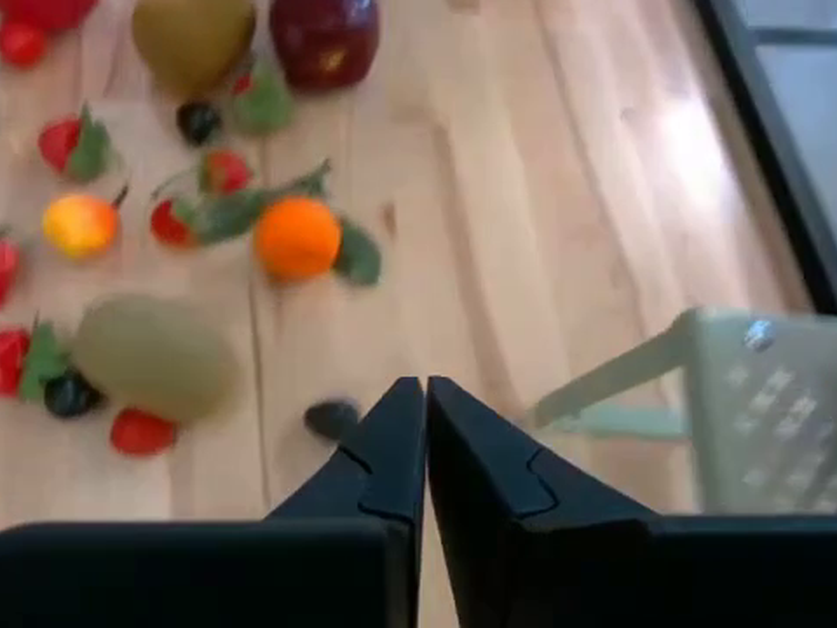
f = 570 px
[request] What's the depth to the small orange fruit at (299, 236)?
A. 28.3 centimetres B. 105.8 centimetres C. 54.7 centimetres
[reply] A
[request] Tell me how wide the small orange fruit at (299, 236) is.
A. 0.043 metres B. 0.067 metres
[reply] A
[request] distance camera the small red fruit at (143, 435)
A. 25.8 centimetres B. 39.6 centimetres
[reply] A
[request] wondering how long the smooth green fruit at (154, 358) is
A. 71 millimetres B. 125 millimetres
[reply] A
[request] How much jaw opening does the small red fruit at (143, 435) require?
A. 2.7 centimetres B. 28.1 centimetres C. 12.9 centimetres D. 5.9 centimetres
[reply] A
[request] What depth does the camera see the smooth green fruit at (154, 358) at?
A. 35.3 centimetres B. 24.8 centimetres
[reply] B
